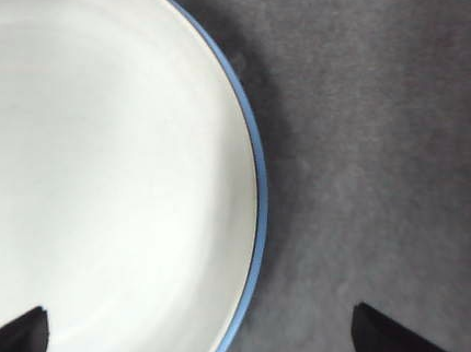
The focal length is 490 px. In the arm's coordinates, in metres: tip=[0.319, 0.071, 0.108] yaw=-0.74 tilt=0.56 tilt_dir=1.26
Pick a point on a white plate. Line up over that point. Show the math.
White plate: pixel (53, 149)
Where the gripper would land: (240, 306)
Gap right in the image ≈ -0.086 m
Gap up in the image ≈ 0.065 m
Image right, in the arm's axes = (cos(yaw), sin(yaw)) = (cos(-0.74), sin(-0.74)) = (0.738, -0.674)
Image up, in the arm's axes = (-sin(yaw), cos(yaw)) = (0.674, 0.738)
Move = gap right × image right + gap up × image up = -0.086 × (0.738, -0.674) + 0.065 × (0.674, 0.738) = (-0.020, 0.106) m
Goal = tip + move = (0.319, 0.071) + (-0.020, 0.106) = (0.299, 0.177) m
Length of the move = √((-0.020)² + 0.106²) = 0.108 m
Lined up before moving (within 0.02 m)? 0.108 ≥ 0.02, so no
